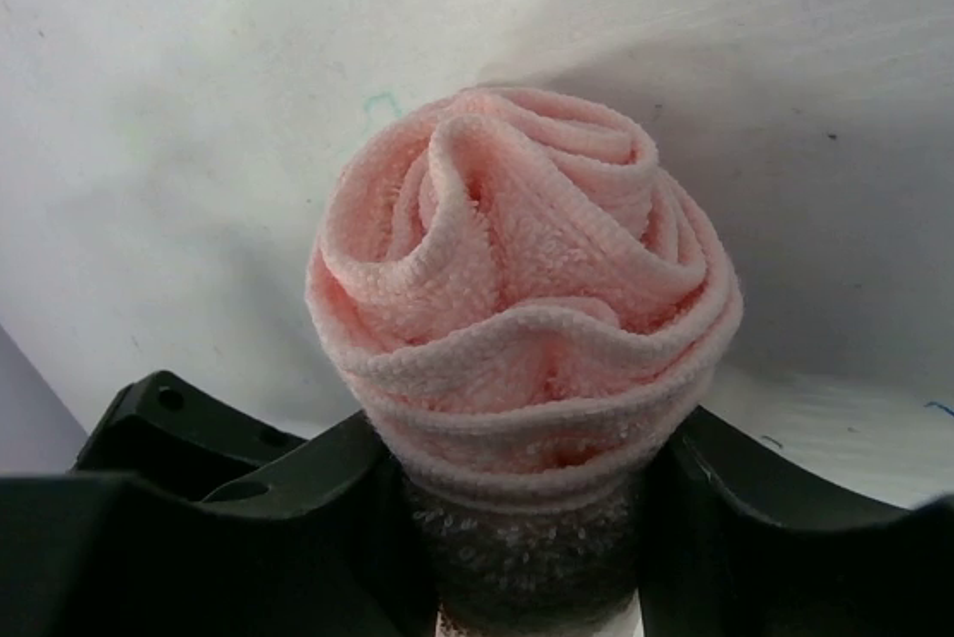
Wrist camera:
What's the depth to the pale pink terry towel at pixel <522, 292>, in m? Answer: 0.095
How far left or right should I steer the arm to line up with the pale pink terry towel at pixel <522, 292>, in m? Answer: left: 0.002
